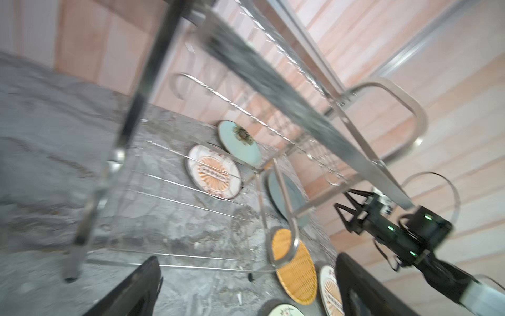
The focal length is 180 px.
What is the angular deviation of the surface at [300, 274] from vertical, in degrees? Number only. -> 84
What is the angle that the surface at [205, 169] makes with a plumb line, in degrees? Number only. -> 89
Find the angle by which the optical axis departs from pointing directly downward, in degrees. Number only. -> 61
